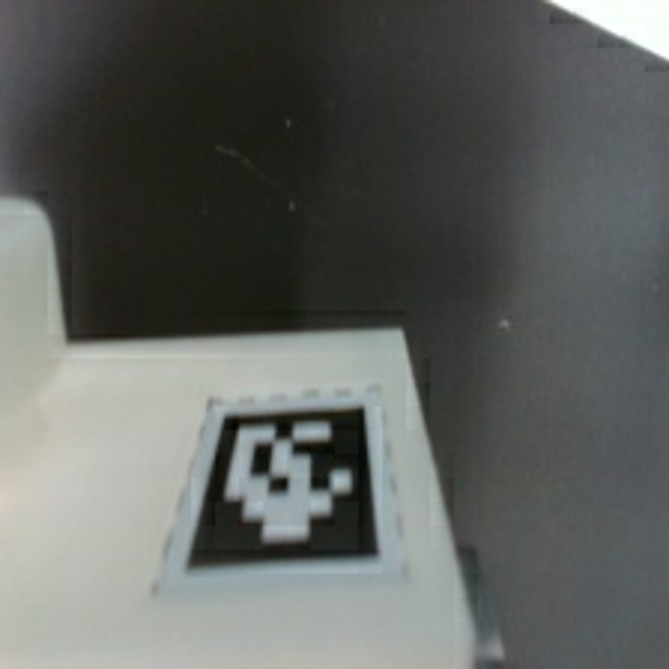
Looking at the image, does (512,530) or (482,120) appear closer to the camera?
(482,120)

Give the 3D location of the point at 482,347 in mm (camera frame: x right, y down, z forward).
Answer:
(36, 3, 119)

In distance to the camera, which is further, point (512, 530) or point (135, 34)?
point (512, 530)

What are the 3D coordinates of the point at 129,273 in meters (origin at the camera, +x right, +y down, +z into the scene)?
(-0.049, -0.007, 0.111)

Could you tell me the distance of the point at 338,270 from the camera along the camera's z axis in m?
0.113

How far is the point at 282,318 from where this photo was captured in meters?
0.115

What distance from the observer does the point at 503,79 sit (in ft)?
0.349

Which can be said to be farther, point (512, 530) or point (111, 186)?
point (512, 530)

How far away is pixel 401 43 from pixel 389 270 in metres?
0.029

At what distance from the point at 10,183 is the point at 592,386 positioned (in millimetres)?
142

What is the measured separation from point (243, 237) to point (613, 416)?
0.098 metres

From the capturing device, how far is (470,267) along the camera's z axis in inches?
4.51

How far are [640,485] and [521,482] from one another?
0.033 meters

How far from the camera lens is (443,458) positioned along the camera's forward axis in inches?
4.88

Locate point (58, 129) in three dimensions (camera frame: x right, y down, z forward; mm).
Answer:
(-62, -25, 104)

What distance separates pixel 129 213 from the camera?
0.356 feet

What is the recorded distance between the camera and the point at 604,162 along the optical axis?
11.1 cm

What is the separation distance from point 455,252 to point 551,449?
0.041 metres

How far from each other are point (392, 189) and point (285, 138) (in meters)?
0.026

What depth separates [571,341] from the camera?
119mm

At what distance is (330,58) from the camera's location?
10.4 centimetres
